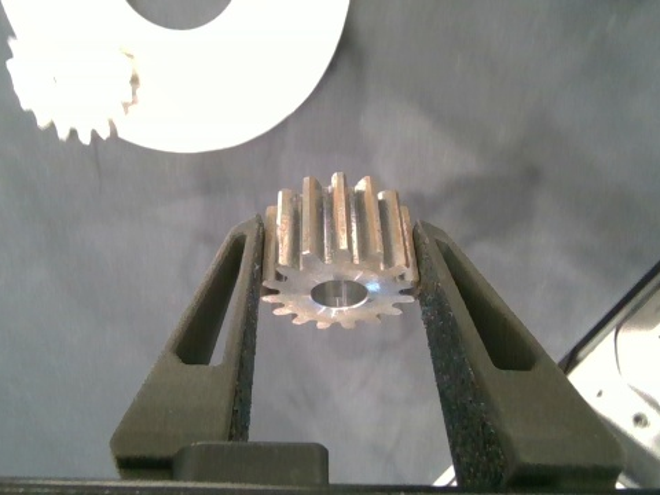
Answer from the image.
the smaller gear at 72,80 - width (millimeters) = 41
